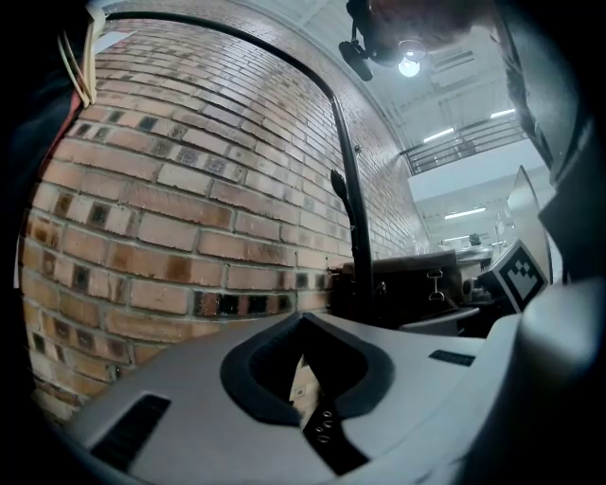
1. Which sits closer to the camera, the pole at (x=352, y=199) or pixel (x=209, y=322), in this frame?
The pole at (x=352, y=199)
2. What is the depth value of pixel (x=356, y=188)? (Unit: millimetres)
204 millimetres
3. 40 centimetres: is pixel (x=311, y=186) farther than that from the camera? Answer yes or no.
Yes
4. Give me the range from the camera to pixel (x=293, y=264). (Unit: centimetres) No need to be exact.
39 centimetres
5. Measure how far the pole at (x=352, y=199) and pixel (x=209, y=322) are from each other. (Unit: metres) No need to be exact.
0.35 metres
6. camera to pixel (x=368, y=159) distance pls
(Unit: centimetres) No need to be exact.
101 centimetres
